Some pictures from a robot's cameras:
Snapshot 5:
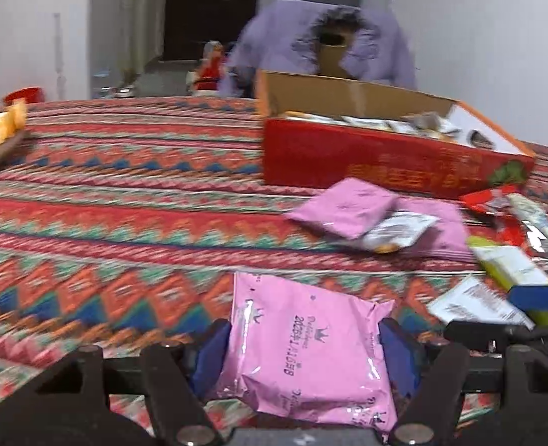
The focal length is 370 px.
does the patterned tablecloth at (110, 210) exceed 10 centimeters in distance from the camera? yes
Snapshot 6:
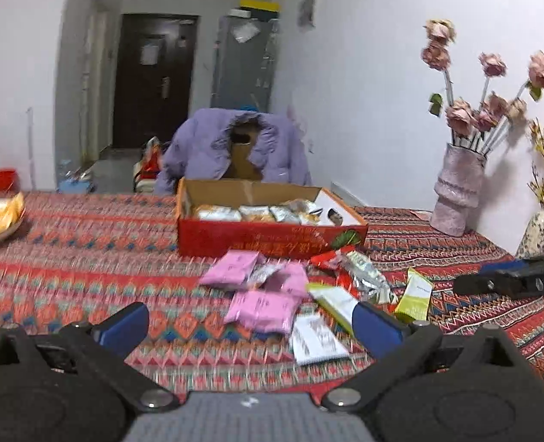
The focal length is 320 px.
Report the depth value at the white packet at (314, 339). about 34.8 centimeters
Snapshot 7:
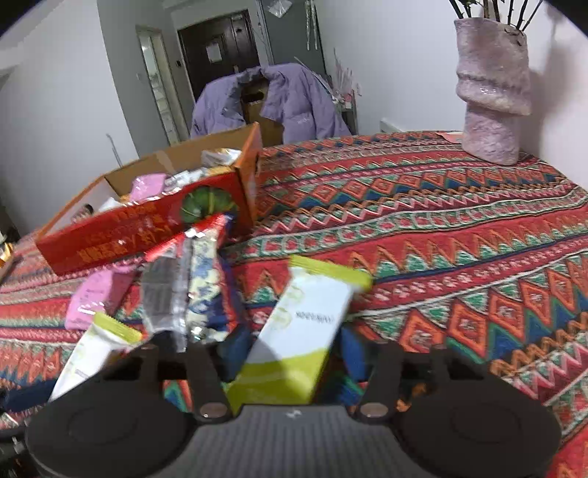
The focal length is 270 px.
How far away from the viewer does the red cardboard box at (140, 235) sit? about 26.1 centimeters
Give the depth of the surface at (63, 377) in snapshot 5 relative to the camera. about 7.8 centimeters
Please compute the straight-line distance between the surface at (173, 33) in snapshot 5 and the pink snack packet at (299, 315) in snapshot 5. about 484.1 centimeters
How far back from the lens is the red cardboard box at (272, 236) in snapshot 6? about 51.4 centimeters
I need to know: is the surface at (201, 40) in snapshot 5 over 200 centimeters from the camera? yes
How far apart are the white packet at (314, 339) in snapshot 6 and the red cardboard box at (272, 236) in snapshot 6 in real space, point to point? about 20.6 centimeters
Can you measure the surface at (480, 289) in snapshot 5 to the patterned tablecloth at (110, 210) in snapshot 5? about 32.3 centimeters
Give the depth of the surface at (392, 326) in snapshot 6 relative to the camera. about 10.8 centimeters
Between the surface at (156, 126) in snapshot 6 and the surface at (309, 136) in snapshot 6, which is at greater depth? the surface at (156, 126) in snapshot 6
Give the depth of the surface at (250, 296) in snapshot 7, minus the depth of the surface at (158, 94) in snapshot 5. -288.6 centimeters
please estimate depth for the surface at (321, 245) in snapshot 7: about 24.2 centimeters
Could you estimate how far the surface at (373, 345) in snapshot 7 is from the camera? about 9.6 centimeters
